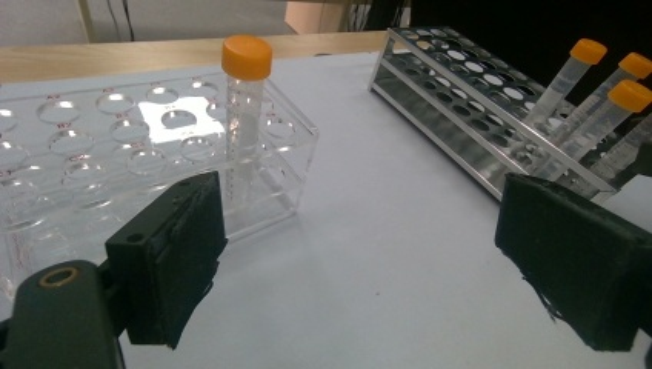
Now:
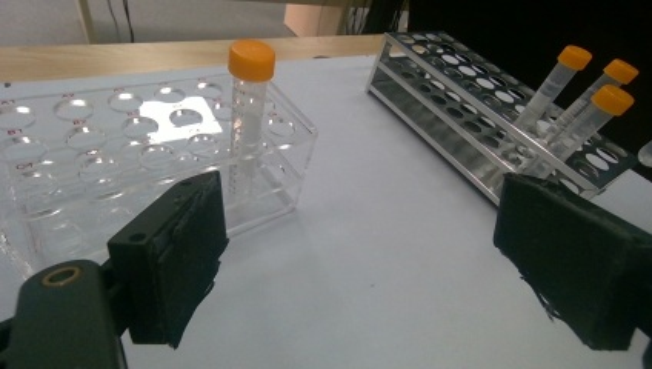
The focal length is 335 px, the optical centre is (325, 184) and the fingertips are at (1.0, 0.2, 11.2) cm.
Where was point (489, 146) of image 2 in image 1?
[497, 145]
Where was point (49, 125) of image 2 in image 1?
[32, 129]
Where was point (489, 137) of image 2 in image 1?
[498, 136]
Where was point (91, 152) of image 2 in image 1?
[81, 157]
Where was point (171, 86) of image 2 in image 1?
[164, 86]
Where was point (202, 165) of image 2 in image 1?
[196, 169]
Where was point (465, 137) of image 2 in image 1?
[472, 136]
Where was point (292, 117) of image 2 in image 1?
[292, 117]
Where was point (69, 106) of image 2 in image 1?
[55, 109]
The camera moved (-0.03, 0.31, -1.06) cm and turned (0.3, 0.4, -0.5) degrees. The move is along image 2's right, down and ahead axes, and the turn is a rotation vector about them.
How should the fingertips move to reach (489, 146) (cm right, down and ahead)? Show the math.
Match in image 1: (497, 145)
Lens distortion: small
Without the rotation = (497, 145) rotated by (-0.3, -0.4, 0.5) degrees = (494, 148)
Disparity in x = 494 - 489 = 5 px, too small to triangulate
Depth by eye ≈ 30.1 cm
Right of the camera = (x - centre x) · depth / focal length = (489 - 325) · 30.1 / 335 = 14.7 cm
Down from the camera = (y - centre y) · depth / focal length = (146 - 184) · 30.1 / 335 = -3.4 cm
From the fingertips = (right, down, depth) - fingertips = (14.7, -3.4, 30.1) - (1.0, 0.2, 11.2) = (13.7, -3.6, 18.9) cm
Between the fingers? no
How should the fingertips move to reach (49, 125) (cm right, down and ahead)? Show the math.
Match in image 1: (32, 129)
Lens distortion: small
Without the rotation = (32, 129) rotated by (-0.3, -0.4, 0.5) degrees = (29, 128)
Disparity in x = 29 - 49 = -20 px
Pixels from centre = 29 - 325 = -296 px
Depth = (focal length · move right - pixels from centre · move ahead) / disparity = (335 · (-0.03) - (-296) · (-1.06)) / (-20) = (-10.05 - 313.76) / (-20) = -323.81 / (-20) = 16.2 cm
Right of the camera ≈ -13.5 cm
Down from the camera ≈ -2.9 cm
From the fingertips = (right, down, depth) - fingertips = (-13.5, -2.9, 16.2) - (1.0, 0.2, 11.2) = (-14.5, -3.1, 5.0) cm
Between the fingers? no
